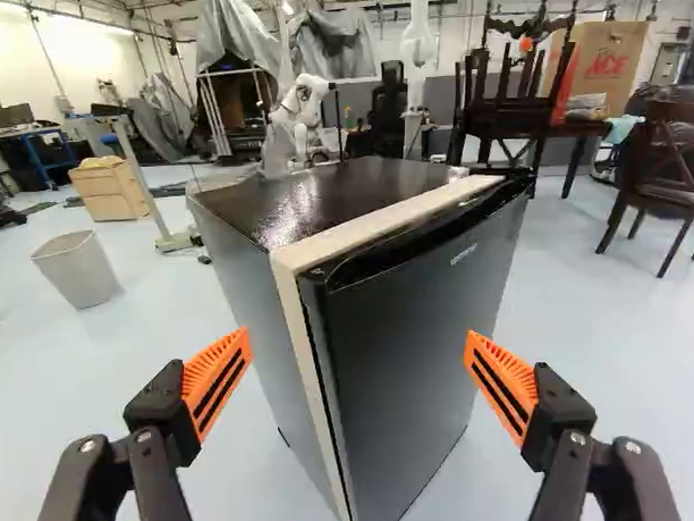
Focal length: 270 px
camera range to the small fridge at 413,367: 403 mm
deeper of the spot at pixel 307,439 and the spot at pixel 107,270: the spot at pixel 107,270
